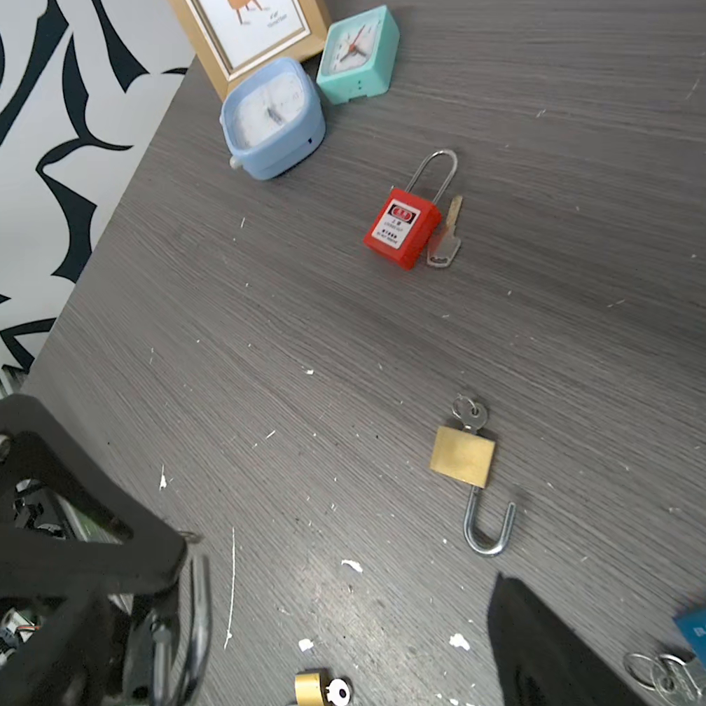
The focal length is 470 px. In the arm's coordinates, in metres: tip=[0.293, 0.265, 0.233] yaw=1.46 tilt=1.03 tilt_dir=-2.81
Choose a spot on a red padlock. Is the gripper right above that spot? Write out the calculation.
Red padlock: at (400, 232)
Going straight down, the gripper lands at: (527, 571)
Gap right in the image: about -0.042 m
Gap up in the image: about 0.210 m
Image right, in the arm's axes = (cos(yaw), sin(yaw)) = (cos(1.46), sin(1.46)) = (0.111, 0.994)
Image up, in the arm's axes = (-sin(yaw), cos(yaw)) = (-0.994, 0.111)
Move = gap right * image right + gap up * image up = -0.042 * (0.111, 0.994) + 0.210 * (-0.994, 0.111) = (-0.213, -0.018) m
Target = tip + move = (0.293, 0.265) + (-0.213, -0.018) = (0.080, 0.247) m
Length of the move = sqrt((-0.213)^2 + (-0.018)^2) = 0.214 m
Lined up (within 0.02 m)? 0.214 >= 0.02, so no
